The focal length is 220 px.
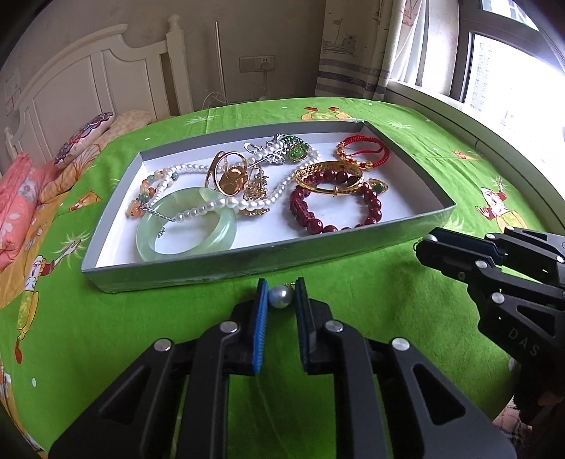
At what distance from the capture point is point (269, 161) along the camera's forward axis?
217 millimetres

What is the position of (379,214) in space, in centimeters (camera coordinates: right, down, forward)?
(7.6, -1.4, 15.8)

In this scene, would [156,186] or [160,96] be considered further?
[160,96]

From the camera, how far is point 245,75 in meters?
0.881

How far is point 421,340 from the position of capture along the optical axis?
0.335ft

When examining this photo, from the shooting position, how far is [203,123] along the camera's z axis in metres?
0.341

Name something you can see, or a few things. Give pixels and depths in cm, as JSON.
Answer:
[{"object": "tray", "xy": [170, 272], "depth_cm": 11.7}, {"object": "small pearl", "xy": [279, 297], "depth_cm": 12.0}]

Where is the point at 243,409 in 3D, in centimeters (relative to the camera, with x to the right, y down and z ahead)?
(-2.0, 9.1, 8.4)

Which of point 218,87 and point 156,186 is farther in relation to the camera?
point 218,87

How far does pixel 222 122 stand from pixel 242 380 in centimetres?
37.3

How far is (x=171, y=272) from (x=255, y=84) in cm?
113.3

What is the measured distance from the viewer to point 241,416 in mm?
81

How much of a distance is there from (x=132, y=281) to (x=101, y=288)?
1.49 inches

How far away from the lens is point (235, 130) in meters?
0.227

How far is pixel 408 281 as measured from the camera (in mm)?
131

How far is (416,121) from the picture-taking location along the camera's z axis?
0.378 m

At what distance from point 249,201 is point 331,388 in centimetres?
13.3

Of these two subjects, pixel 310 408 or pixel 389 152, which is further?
pixel 389 152
